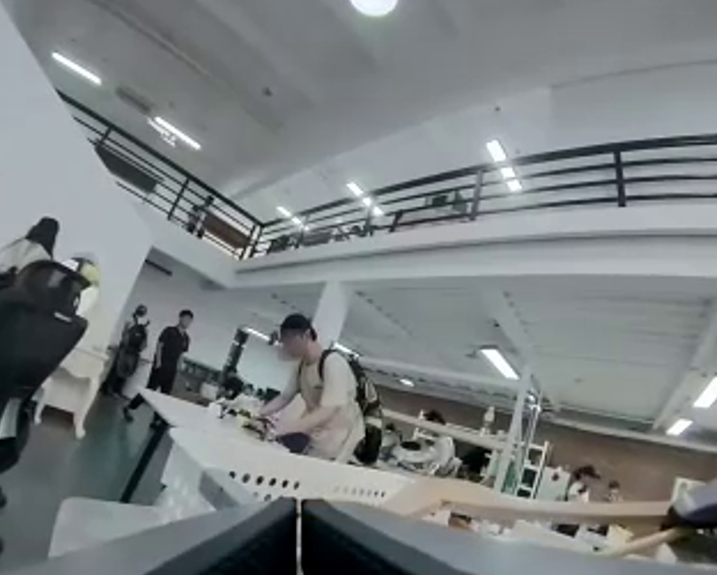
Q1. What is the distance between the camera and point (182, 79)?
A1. Roughly 5.48 meters

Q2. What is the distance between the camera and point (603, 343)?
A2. Roughly 3.84 meters

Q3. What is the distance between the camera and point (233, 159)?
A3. Roughly 7.18 meters

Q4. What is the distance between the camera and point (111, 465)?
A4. Roughly 2.05 meters

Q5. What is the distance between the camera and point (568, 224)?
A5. Roughly 2.52 meters

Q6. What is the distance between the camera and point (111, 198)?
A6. Roughly 2.83 meters

